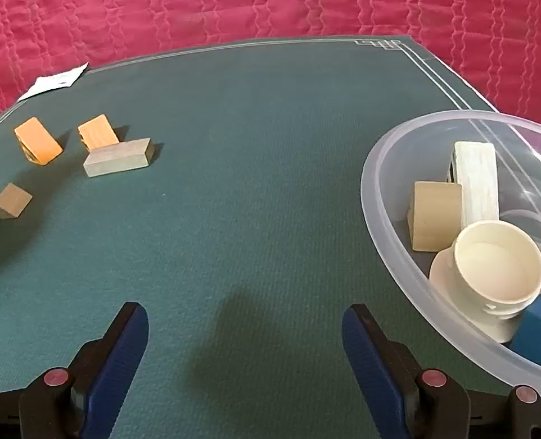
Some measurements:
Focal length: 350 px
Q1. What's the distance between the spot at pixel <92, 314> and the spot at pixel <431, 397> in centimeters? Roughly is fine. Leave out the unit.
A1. 17

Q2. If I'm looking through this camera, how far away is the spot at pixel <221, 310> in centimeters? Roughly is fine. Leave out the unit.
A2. 17

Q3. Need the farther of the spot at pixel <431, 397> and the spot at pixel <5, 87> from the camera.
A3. spot at pixel <5, 87>

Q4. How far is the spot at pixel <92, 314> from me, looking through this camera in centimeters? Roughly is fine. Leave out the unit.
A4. 17

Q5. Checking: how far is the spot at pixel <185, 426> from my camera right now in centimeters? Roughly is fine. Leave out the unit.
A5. 12

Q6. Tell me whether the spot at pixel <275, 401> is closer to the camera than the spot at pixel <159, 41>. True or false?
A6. true

